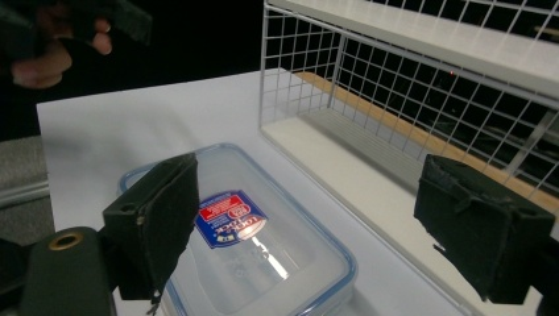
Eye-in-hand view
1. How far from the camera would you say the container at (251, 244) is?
It's about 207 millimeters away.
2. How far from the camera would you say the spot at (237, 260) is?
It's about 196 millimeters away.
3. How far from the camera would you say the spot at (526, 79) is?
It's about 174 millimeters away.
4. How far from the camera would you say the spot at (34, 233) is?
It's about 962 millimeters away.
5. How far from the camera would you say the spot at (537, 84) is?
It's about 170 millimeters away.
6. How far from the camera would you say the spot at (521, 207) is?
It's about 61 millimeters away.
